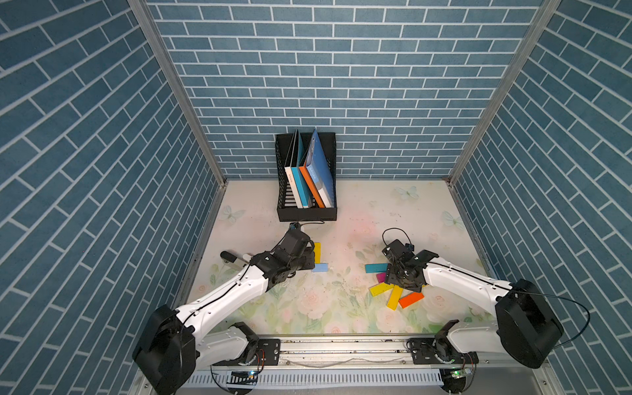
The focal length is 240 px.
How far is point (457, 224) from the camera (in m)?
1.08
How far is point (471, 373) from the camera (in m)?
0.71
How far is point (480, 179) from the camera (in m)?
1.06
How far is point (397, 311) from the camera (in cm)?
83.9
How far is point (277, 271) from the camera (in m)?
0.57
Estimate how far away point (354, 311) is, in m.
0.84
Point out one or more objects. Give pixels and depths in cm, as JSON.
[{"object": "blue folder", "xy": [319, 169], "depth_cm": 104.5}, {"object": "black mesh file holder", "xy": [286, 207], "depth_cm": 109.7}, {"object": "teal book", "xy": [301, 180], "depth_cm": 89.8}, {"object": "white book", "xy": [289, 172], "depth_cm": 86.0}, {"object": "orange book", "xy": [305, 172], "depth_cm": 87.8}]
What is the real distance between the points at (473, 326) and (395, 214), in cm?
57.7
